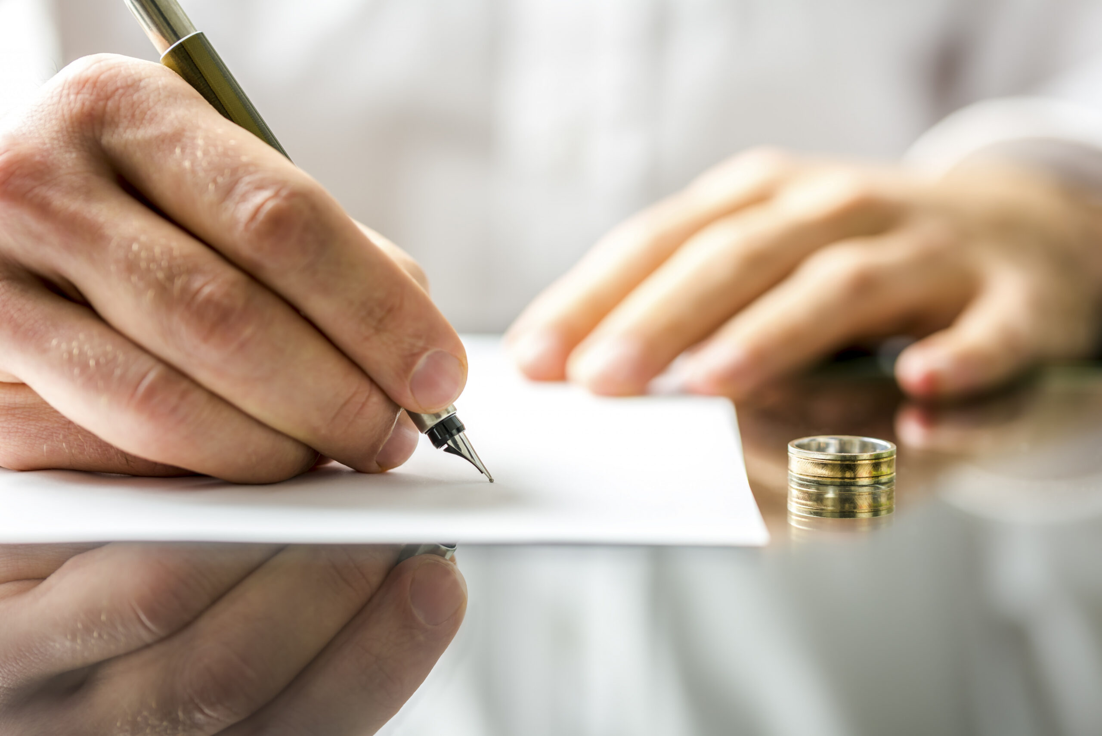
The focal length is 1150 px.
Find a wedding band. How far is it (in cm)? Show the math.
Position in the image: (841, 477)
Edge pixels: (788, 477), (894, 477)
Size in the image = 894 − 788 = 106 px
True size ≈ 2.1 cm
Distance from the camera = focal length × true size ÷ size in the image = 1150 × 2.1 ÷ 106 = 22.8 cm
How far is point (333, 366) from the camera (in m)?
0.228
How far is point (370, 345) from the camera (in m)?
0.228
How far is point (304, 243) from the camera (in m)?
0.219
